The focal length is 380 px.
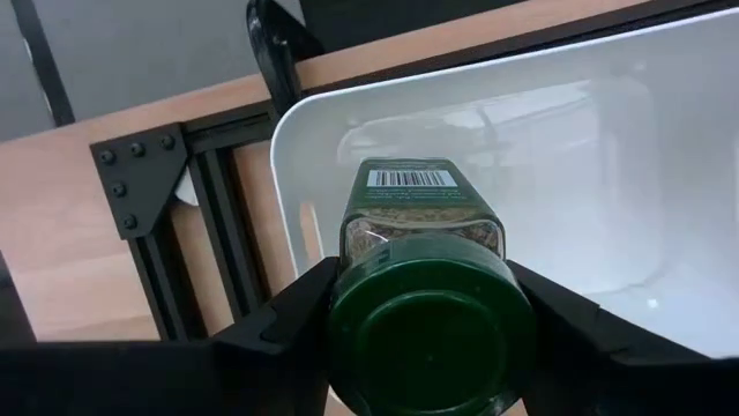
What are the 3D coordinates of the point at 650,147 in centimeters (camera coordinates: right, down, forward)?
(15.3, -3.5, 20.4)

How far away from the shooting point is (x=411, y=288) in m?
0.071

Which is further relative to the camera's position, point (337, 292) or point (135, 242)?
point (135, 242)

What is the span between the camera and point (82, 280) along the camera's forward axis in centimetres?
26.5

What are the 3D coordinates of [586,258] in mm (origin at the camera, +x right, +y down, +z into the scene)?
(126, 28, 221)

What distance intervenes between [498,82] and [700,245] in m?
0.149

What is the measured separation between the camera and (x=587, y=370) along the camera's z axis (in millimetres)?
64

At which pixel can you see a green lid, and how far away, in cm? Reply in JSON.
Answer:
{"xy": [426, 303], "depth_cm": 7.1}

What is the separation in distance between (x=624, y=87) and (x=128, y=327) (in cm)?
35.0

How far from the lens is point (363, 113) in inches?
8.29

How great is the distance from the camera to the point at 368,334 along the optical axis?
72 millimetres

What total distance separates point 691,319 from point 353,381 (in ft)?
0.801

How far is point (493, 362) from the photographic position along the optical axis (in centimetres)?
7.3

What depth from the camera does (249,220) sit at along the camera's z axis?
24.1 cm

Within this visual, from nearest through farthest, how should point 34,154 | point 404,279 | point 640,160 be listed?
point 404,279 → point 640,160 → point 34,154

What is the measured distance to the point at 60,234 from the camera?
262 millimetres

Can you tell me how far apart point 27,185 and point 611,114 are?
14.92 inches

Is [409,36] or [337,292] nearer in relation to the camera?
[337,292]
